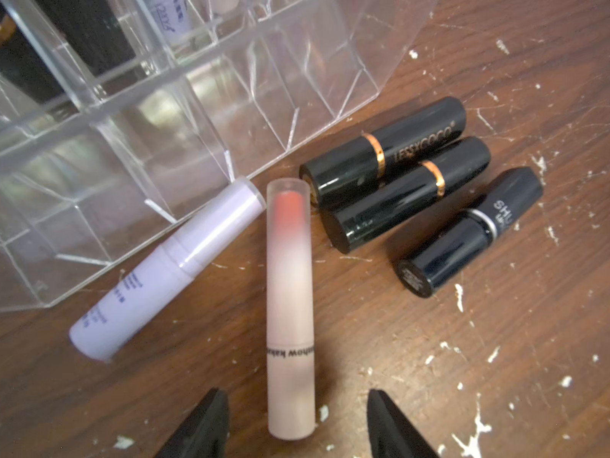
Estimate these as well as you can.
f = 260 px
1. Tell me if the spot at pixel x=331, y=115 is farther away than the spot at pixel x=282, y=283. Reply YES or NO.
YES.
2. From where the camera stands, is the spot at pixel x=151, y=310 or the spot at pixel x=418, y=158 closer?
The spot at pixel x=151, y=310.
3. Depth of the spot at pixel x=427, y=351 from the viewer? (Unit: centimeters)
~12.3 cm.
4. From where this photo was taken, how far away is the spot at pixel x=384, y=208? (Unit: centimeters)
~11.4 cm.
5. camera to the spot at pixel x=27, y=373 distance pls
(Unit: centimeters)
~9.1 cm.
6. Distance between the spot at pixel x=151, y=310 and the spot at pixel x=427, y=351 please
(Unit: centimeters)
~12.3 cm.
